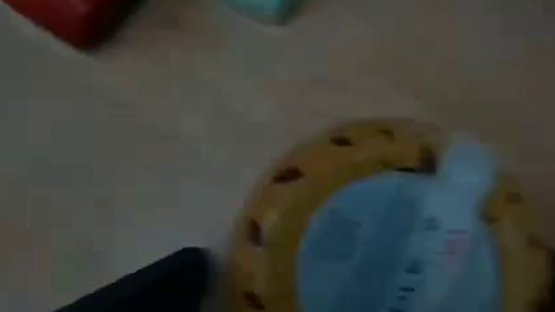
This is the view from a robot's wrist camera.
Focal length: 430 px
Operator: What lateral correction lines the TCP up with the pale blue label near 395,279? I need it in inches.
Robot: Right by 0.2 inches.
